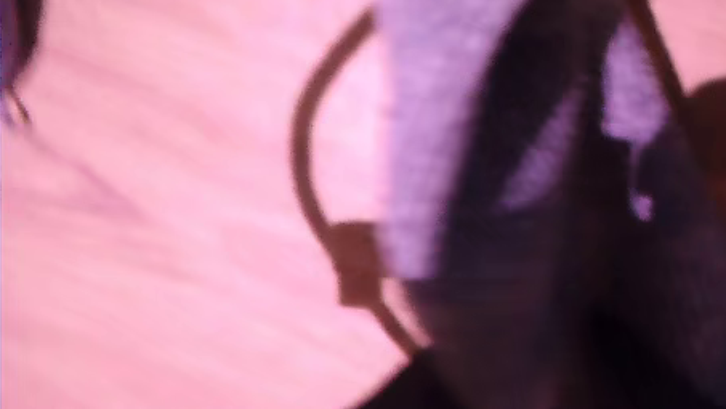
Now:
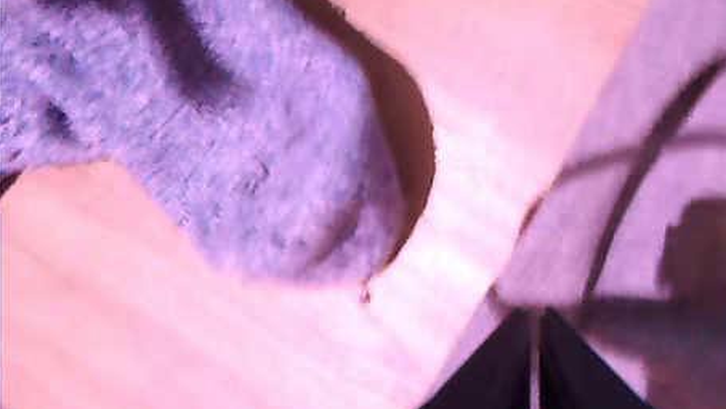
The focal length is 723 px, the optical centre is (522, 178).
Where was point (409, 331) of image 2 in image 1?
[106, 156]
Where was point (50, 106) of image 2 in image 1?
out of view
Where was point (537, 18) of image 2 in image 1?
out of view
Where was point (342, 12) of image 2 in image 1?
out of view
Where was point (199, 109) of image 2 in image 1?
out of view
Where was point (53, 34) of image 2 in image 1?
out of view
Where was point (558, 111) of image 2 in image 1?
out of view
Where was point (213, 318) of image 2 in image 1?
out of view
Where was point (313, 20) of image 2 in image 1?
out of view
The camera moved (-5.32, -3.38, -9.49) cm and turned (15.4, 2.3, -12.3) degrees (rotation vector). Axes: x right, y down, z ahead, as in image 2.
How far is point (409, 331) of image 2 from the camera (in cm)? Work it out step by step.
In image 1: (106, 156)
Lens distortion: small
With the camera's turn undone = (106, 156) rotated by (-15.4, -2.3, 12.3) degrees = (55, 258)
Disparity in x = 55 - 409 = -354 px
Pixels from centre = 55 - 522 = -467 px
Depth = (focal length * move right - pixels from centre * move ahead) / disparity = (723 * (-5.32) - (-467) * (-9.49)) / (-354) = (-3846.36 - 4431.83) / (-354) = -8278.19 / (-354) = 23.4 cm
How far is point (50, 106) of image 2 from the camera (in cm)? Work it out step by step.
In image 1: out of view, so can't triangulate
Estimated depth ~ 24.1 cm
